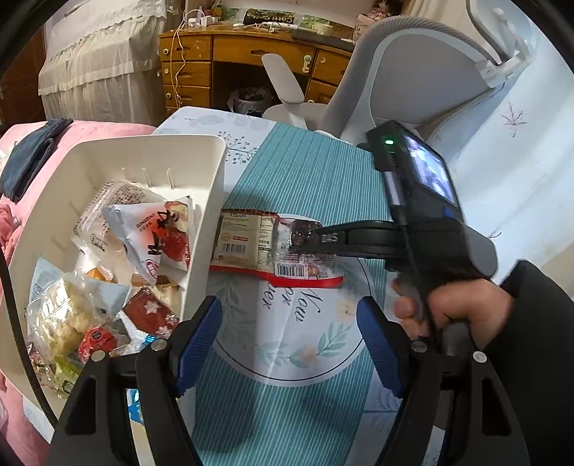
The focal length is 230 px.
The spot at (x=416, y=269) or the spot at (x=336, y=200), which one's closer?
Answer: spot at (x=416, y=269)
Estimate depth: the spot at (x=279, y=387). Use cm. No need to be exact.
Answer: 19
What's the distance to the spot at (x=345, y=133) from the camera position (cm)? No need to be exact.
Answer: 50
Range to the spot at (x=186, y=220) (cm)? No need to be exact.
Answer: 22
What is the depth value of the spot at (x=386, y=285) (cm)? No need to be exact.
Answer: 27
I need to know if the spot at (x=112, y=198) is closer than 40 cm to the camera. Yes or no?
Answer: yes
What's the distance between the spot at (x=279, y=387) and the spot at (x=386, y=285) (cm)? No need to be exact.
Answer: 18
